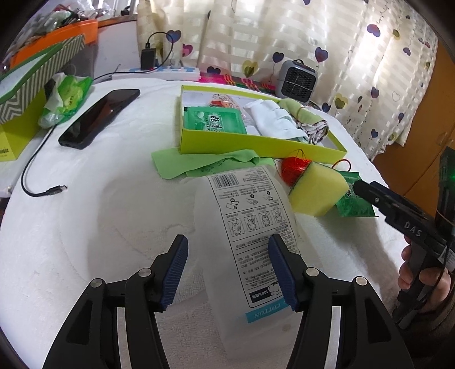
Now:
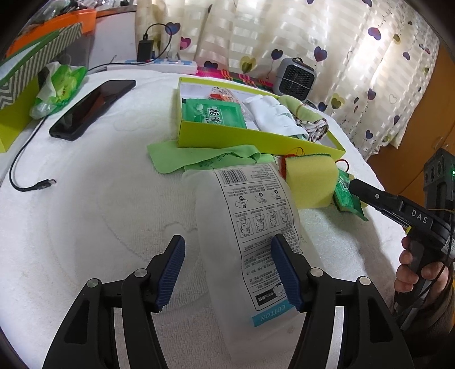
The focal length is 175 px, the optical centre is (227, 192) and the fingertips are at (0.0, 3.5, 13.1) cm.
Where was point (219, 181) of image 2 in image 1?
[211, 185]
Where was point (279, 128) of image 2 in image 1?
[279, 131]
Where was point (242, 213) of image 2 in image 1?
[233, 214]
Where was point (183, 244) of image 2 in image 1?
[186, 243]
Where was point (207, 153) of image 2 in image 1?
[207, 159]
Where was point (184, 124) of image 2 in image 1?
[185, 132]
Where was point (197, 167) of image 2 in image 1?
[198, 173]
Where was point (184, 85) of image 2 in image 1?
[186, 93]
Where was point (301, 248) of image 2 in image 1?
[298, 248]
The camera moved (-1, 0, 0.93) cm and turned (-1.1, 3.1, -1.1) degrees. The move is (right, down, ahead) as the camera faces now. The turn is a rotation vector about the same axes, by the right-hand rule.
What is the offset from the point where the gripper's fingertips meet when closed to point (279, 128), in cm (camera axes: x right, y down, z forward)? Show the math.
Same point in image 1: (279, 131)
Lens distortion: small
Corrected for the turn = (279, 131) rotated by (1.1, -3.1, 1.1) degrees = (270, 129)
Shift in x = 270 - 279 = -9 px, too small to triangulate
Estimated depth ≈ 23.2 cm
Right of the camera ≈ 7.5 cm
Down from the camera ≈ -9.2 cm
Offset = (right, down, depth) - fingertips = (7.5, -9.2, 23.2) - (0.0, 3.5, 13.1) = (7.5, -12.7, 10.1) cm
Is that point where the fingertips would close? no
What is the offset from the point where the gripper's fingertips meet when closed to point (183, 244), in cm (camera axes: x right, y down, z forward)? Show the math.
Same point in image 1: (186, 243)
Lens distortion: small
Corrected for the turn = (186, 243) rotated by (1.1, -3.1, 1.1) degrees = (175, 239)
Shift in x = 175 - 183 = -8 px, too small to triangulate
Estimated depth ≈ 11.2 cm
Right of the camera ≈ -3.0 cm
Down from the camera ≈ 3.5 cm
Offset = (right, down, depth) - fingertips = (-3.0, 3.5, 11.2) - (0.0, 3.5, 13.1) = (-3.0, 0.0, -1.9) cm
Is that point where the fingertips would close? maybe
